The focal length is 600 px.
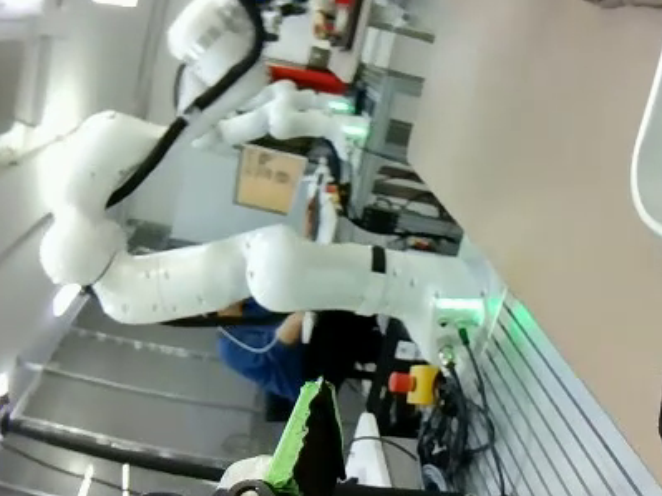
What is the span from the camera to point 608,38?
45.1 centimetres

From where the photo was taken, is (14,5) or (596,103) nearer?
(596,103)

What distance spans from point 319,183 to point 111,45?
229.4 centimetres

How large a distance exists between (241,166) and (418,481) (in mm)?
2480

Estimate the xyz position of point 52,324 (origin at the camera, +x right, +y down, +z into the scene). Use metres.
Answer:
(-2.002, 0.563, 4.025)

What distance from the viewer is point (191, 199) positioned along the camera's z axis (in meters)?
5.29

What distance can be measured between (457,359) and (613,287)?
57.9 centimetres

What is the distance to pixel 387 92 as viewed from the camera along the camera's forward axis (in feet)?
7.86

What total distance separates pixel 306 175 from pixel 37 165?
5.402 feet

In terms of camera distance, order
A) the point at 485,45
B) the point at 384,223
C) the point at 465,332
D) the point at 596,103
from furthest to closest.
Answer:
the point at 384,223 → the point at 465,332 → the point at 485,45 → the point at 596,103

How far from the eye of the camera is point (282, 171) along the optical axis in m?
3.27

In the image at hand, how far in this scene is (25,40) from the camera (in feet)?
9.21

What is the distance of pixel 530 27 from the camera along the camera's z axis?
0.62 m

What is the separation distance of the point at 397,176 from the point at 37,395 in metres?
2.80

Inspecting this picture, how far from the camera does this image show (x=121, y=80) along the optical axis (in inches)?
179.65

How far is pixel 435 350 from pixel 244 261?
342mm

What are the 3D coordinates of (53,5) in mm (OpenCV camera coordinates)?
(-1591, -1332, 2993)

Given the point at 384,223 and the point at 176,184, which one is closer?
the point at 384,223

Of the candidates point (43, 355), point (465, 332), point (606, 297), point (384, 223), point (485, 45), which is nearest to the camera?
point (606, 297)

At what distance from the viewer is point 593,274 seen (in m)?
0.43

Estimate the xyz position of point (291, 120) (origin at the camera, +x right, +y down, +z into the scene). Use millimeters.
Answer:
(-166, -515, 2413)

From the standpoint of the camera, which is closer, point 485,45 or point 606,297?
point 606,297

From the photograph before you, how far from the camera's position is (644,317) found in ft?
1.18
